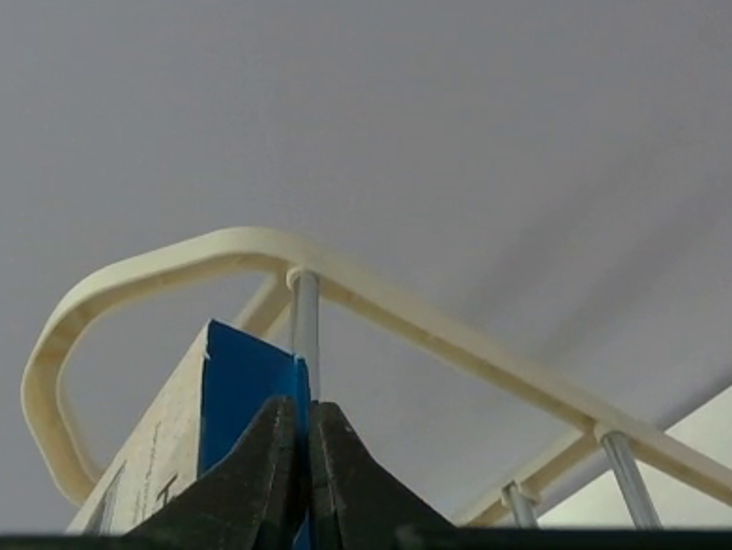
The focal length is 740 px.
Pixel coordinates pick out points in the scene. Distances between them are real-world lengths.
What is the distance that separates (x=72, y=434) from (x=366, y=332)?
0.21 metres

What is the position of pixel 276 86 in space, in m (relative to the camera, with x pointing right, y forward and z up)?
(-0.046, 0.373, 0.094)

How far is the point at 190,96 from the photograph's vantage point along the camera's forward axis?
0.37 meters

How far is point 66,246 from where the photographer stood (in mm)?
421

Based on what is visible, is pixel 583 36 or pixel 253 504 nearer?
pixel 253 504

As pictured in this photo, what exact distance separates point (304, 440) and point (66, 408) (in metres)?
0.22

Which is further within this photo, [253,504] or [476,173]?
[476,173]

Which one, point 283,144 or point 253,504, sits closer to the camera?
point 253,504

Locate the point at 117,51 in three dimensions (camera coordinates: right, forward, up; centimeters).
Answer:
(-12.2, 35.5, 10.9)

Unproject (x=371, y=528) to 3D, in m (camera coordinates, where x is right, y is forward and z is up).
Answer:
(0.001, 0.081, -0.028)

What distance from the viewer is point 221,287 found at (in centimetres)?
44.7

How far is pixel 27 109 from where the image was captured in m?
0.37

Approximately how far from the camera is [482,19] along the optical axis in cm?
36.1

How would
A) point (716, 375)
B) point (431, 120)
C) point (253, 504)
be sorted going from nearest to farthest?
point (253, 504) → point (431, 120) → point (716, 375)

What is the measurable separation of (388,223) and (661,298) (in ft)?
0.60

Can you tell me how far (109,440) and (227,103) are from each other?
0.938ft

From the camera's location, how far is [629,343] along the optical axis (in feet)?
1.63

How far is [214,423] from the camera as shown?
168 millimetres

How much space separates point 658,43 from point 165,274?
0.27 m

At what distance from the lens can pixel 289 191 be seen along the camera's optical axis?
41.2 centimetres

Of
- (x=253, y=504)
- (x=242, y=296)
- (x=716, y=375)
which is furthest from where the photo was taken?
(x=716, y=375)

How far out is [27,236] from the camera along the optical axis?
41.6 centimetres

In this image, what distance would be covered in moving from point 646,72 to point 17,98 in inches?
12.47
